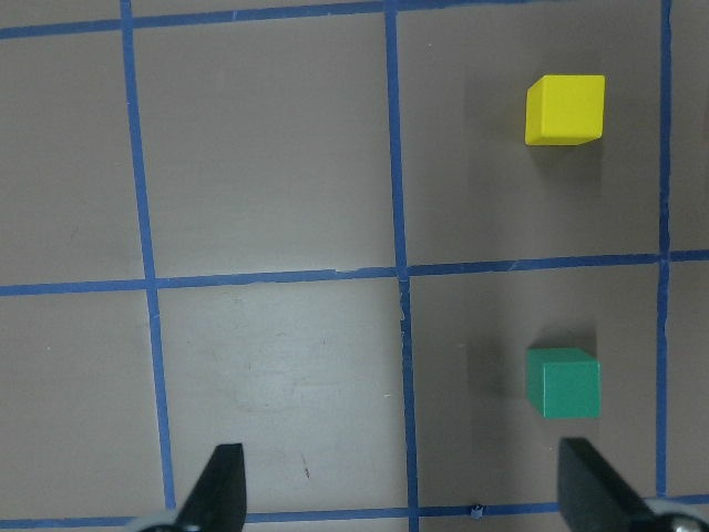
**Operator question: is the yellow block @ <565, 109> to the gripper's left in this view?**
No.

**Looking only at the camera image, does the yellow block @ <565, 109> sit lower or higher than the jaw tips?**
Higher.

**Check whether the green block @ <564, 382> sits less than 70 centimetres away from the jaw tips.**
Yes.

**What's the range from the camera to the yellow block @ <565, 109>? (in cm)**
41.7 centimetres.

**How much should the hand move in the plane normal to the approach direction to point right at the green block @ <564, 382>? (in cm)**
Right by 16.1 centimetres, down by 7.1 centimetres.

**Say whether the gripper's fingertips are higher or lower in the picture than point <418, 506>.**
Higher.

